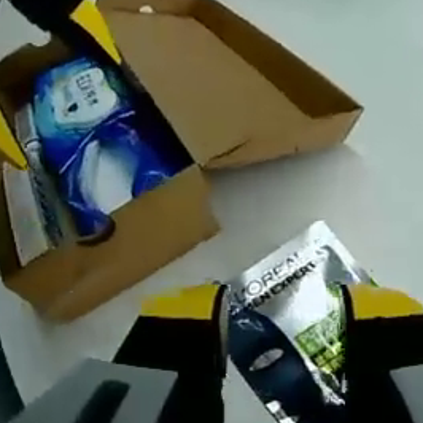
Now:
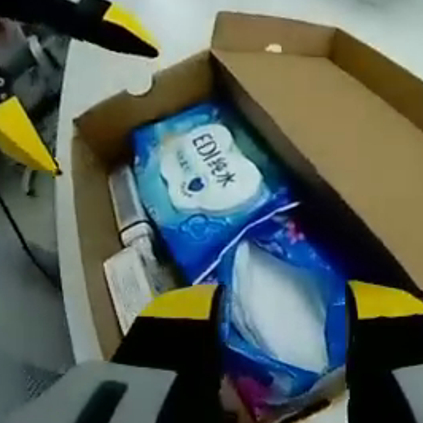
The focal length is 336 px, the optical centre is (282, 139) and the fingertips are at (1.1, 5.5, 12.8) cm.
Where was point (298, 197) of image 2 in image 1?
[135, 108]
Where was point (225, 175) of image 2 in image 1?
[93, 100]
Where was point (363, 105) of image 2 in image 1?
[206, 48]
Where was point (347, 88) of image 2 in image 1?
[200, 38]
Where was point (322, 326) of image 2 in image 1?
[130, 187]
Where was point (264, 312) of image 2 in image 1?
[98, 181]
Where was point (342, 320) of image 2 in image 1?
[146, 183]
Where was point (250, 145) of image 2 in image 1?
[115, 79]
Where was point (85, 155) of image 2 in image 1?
out of view
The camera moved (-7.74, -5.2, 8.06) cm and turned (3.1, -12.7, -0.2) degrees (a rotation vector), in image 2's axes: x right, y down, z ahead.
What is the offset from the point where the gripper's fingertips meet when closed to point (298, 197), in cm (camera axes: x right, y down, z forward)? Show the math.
Match in image 1: (135, 108)
Lens distortion: too large to triangulate
Depth ≈ 22.5 cm
Right of the camera = (x − centre x) × depth / focal length = (298 − 282) × 22.5 / 336 = 1.1 cm
Down from the camera = (y − centre y) × depth / focal length = (197 − 139) × 22.5 / 336 = 3.9 cm
Offset = (right, down, depth) − fingertips = (1.1, 3.9, 22.5) − (1.1, 5.5, 12.8) = (0.0, -1.6, 9.7) cm
Would closing now pinch that exact spot? no
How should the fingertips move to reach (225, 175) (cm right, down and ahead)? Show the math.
Match in image 1: (93, 100)
Lens distortion: too large to triangulate
Depth ≈ 26.0 cm
Right of the camera = (x − centre x) × depth / focal length = (225 − 282) × 26.0 / 336 = -4.4 cm
Down from the camera = (y − centre y) × depth / focal length = (175 − 139) × 26.0 / 336 = 2.8 cm
Offset = (right, down, depth) − fingertips = (-4.4, 2.8, 26.0) − (1.1, 5.5, 12.8) = (-5.5, -2.7, 13.2) cm
Would closing now pinch that exact spot? no
